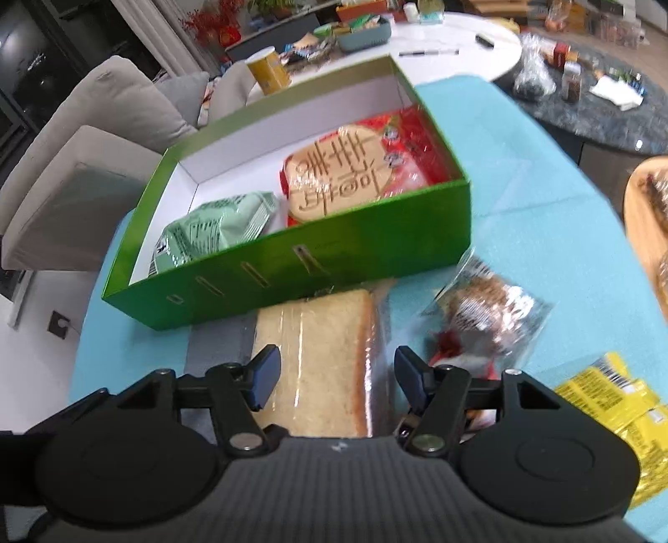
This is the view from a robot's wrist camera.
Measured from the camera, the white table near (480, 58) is 47.8 cm away.
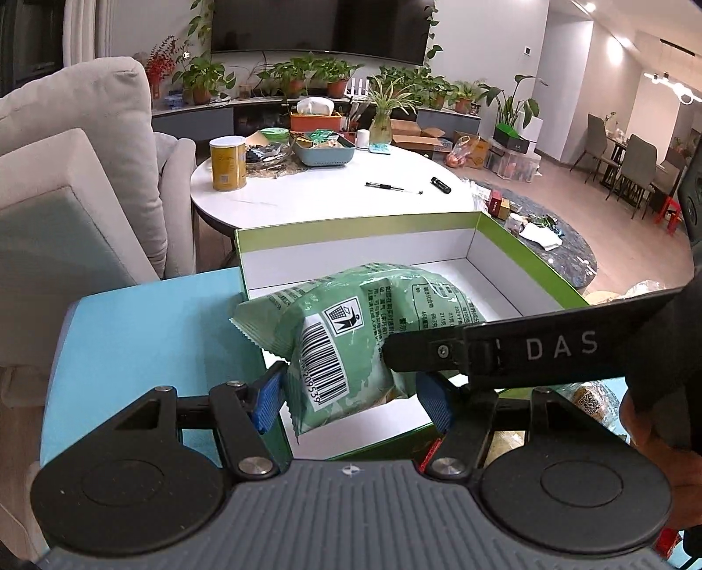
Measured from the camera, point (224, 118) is 173.7 cm away.
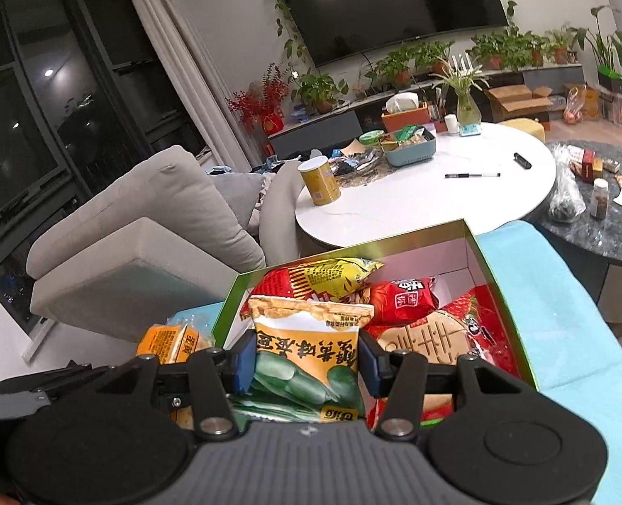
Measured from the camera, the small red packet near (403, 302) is 25.2 cm away.
